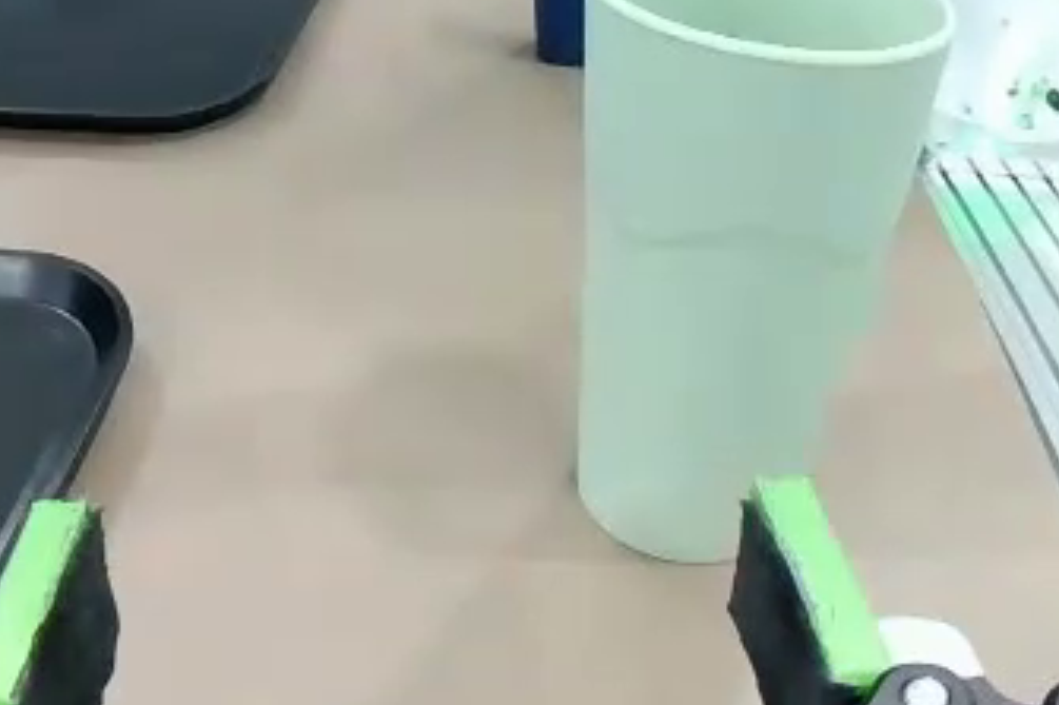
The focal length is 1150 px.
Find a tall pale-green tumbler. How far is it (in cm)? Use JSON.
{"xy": [763, 64], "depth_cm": 21.9}
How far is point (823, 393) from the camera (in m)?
0.28
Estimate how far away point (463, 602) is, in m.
0.29
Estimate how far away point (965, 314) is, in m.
0.41
